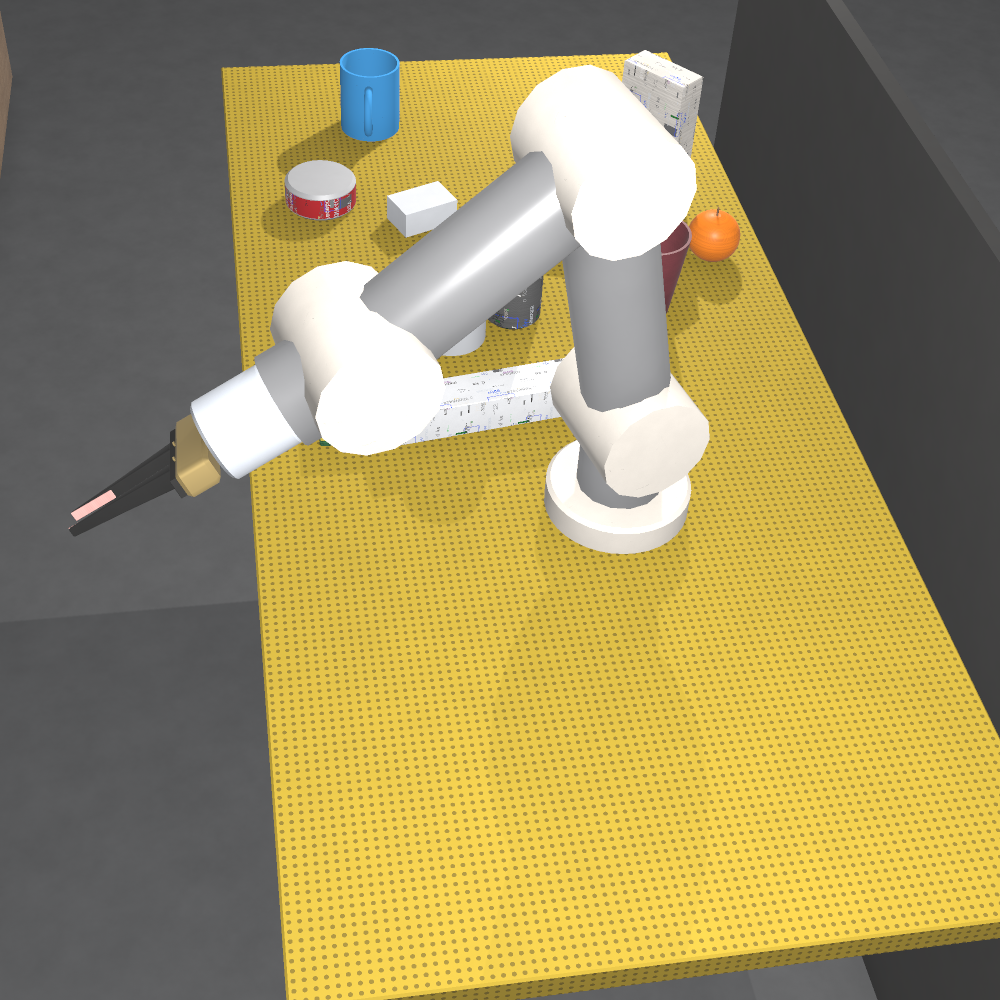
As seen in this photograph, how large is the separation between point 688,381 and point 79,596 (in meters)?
1.112

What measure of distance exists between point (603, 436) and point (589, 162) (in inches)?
11.77

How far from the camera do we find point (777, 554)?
1480 millimetres

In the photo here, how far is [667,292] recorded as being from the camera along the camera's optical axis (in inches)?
67.15

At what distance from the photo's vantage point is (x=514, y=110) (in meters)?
2.046

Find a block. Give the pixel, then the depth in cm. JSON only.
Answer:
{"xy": [420, 208], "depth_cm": 181.4}

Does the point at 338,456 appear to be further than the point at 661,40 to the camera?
No

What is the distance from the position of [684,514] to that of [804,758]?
28.0cm

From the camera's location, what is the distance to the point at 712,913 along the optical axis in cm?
119.6

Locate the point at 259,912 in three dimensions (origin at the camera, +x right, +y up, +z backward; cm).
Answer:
(-30.7, -52.7, -197.0)

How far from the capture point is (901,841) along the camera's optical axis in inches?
49.33

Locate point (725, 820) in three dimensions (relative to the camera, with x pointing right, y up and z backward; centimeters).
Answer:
(18.4, -26.2, -125.9)

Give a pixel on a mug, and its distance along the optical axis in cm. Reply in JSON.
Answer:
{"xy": [369, 94], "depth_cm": 190.5}

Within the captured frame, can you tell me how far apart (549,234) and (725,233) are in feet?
2.090

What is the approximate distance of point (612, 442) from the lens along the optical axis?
1.365 metres

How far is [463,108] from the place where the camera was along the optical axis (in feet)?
6.703

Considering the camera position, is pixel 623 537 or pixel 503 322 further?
pixel 503 322

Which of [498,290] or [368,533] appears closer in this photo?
[498,290]

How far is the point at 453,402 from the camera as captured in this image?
155.4 centimetres
